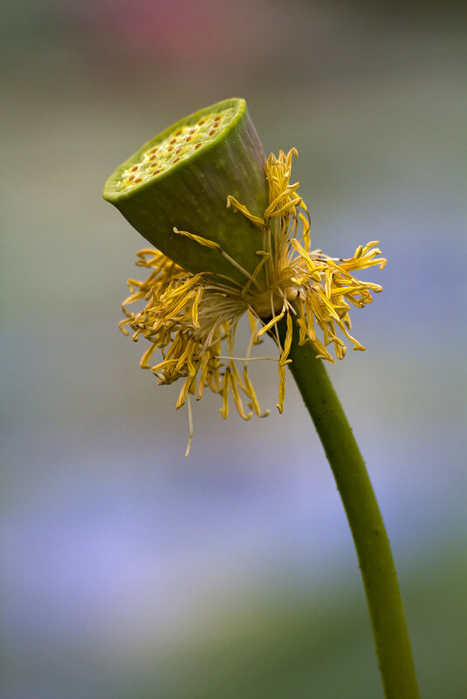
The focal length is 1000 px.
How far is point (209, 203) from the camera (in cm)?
27.7
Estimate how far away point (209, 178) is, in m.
0.273
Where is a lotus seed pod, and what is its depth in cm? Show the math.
Location: (198, 189)
Endpoints: (188, 270), (207, 107)
Apparent size = sqrt((207 - 188)^2 + (270 - 107)^2) = 164 px
Physical size: about 4.6 cm
Distance from the camera = focal length * physical size / apparent size = 1000 * 4.6 / 164 = 28.0 cm
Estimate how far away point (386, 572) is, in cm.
28.0
